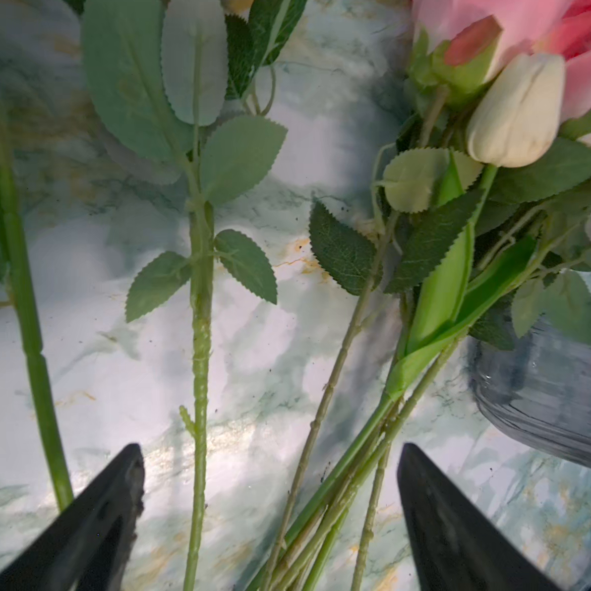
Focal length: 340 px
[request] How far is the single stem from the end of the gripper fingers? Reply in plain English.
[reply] It measures 0.083 metres.
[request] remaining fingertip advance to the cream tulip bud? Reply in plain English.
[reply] Close to 0.099 metres.
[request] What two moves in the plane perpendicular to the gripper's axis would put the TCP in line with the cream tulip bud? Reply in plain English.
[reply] 0.109 metres right and 0.079 metres up.
